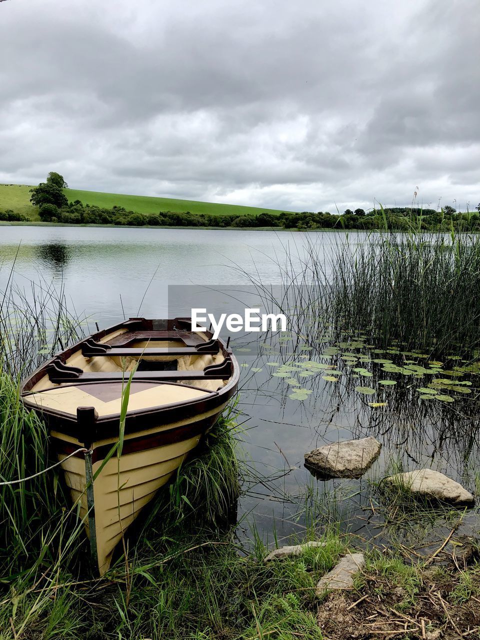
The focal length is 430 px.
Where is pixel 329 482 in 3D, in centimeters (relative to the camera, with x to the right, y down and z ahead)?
(64, 116, 311)

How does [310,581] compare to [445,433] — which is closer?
[310,581]

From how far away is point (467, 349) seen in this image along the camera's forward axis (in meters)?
5.55

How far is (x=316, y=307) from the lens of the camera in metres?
8.12

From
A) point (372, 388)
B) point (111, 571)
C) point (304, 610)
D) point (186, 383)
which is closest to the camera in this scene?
point (304, 610)

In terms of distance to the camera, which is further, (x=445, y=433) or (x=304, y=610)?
(x=445, y=433)

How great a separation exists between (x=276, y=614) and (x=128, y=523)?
36.8 inches

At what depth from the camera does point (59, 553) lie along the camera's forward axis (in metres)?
1.91

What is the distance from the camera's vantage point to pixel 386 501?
2793 millimetres

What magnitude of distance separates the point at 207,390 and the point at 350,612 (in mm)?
1462

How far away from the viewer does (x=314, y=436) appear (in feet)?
12.7

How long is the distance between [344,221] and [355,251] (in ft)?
1.91

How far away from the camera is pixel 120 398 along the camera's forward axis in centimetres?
247

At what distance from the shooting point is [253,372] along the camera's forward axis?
18.1 ft

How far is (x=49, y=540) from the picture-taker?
6.75ft

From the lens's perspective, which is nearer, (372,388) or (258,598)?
(258,598)

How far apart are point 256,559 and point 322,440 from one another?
5.43 ft

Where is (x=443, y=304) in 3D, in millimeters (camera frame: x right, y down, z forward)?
(2565, -199, 5480)

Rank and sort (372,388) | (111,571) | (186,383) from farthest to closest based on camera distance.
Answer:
(372,388)
(186,383)
(111,571)

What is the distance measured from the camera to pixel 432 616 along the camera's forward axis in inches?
65.2

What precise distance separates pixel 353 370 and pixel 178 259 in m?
15.6

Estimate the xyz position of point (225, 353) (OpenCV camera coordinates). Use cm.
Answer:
(-14, 31, 404)

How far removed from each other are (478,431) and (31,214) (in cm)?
4645
